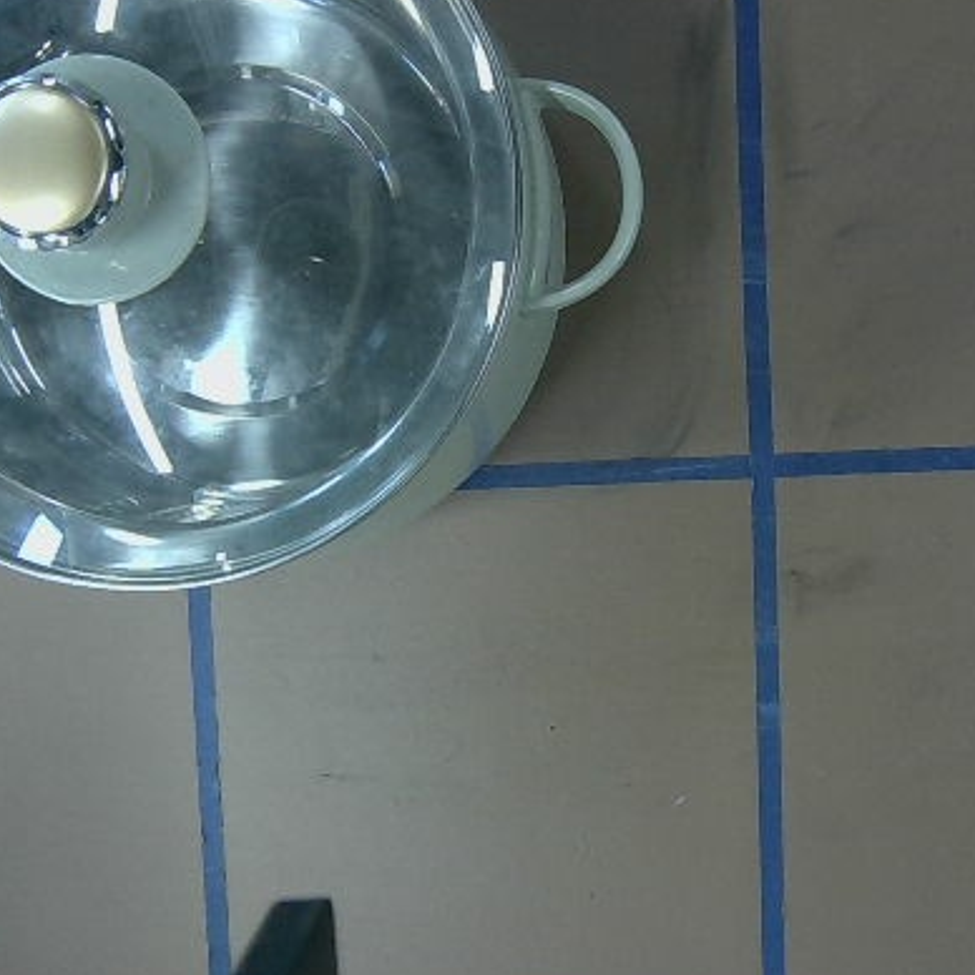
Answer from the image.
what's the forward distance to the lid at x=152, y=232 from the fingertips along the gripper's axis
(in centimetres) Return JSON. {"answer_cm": 17.2}
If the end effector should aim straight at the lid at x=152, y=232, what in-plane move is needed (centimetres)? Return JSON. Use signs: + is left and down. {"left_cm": 13.5, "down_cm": -11.3}
